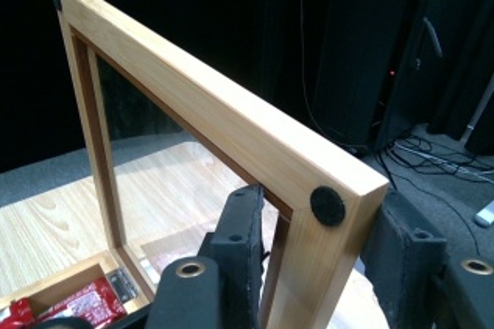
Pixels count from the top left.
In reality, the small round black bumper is 1.0 centimetres wide.
